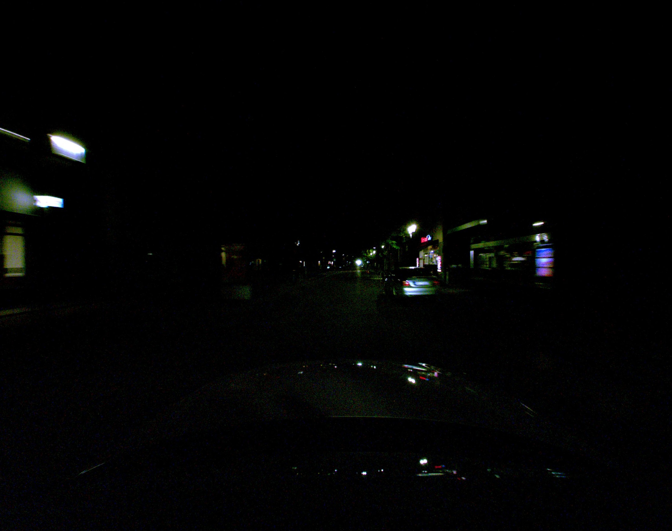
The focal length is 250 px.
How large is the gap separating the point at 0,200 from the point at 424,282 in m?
15.7

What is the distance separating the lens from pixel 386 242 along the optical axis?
2307 cm

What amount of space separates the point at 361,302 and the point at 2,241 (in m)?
14.1

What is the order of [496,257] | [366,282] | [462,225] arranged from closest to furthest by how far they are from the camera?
[496,257] → [462,225] → [366,282]

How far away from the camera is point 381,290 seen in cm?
1481

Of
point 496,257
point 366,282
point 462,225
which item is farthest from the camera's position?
point 366,282

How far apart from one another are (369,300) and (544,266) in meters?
6.75

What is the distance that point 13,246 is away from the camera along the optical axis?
964cm

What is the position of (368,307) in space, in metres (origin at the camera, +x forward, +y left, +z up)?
(8.99, -0.98, -1.52)

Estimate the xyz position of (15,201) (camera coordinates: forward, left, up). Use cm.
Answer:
(938, 1213, 229)

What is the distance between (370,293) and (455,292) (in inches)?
171

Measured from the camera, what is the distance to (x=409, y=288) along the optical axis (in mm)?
9862

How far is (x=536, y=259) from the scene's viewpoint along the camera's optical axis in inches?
384

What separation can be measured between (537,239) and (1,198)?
1988cm

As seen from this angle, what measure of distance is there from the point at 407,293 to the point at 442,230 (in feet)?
39.0

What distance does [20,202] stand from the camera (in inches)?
376

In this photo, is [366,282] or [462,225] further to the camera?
[366,282]

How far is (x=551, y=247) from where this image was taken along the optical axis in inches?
352

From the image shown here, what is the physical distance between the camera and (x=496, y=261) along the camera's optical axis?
12.8 m

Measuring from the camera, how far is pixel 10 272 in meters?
9.77

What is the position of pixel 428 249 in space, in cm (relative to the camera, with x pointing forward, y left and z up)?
(2400, -838, 137)
